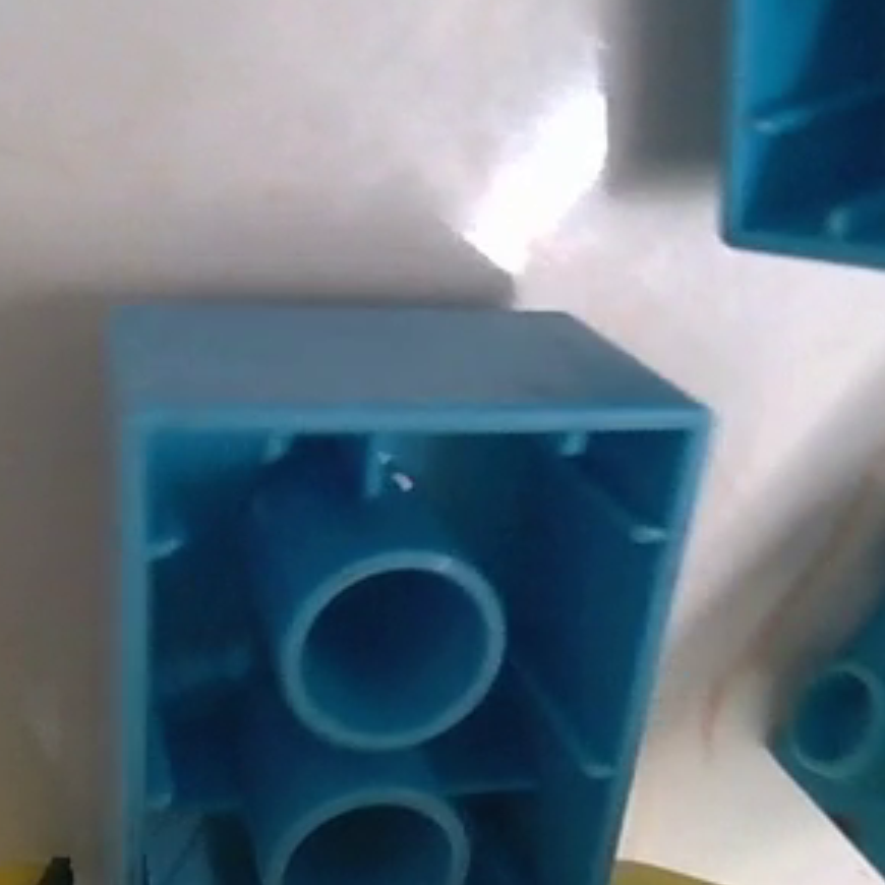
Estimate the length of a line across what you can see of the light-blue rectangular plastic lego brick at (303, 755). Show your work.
True size ~ 3.2 cm
Edge pixels: (105, 754), (636, 758)
Size in the image = sqrt((636 - 105)**2 + (758 - 754)**2) = 531 px
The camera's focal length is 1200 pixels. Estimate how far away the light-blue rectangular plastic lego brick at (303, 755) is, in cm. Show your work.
Distance from the camera = focal length * true size / size in the image = 1200 * 3.2 / 531 = 7.2 cm
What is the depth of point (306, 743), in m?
0.078
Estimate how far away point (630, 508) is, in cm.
7.1
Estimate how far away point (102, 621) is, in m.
0.088
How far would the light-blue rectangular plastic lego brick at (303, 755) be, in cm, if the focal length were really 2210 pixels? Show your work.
Distance from the camera = focal length * true size / size in the image = 2210 * 3.2 / 531 = 13.3 cm
